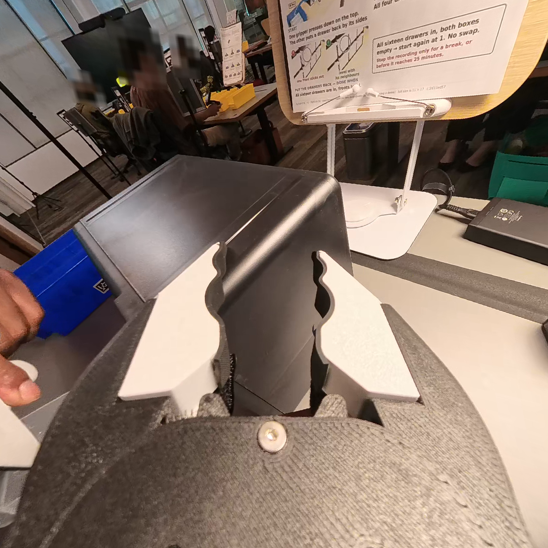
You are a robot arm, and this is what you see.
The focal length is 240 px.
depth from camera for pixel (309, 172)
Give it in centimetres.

18.1 cm

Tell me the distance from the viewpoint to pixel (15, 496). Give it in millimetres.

133 mm

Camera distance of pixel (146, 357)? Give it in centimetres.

7.0 cm

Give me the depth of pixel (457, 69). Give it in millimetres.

256 mm

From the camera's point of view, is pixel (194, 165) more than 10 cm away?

yes

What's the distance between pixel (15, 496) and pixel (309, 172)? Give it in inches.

10.6 in

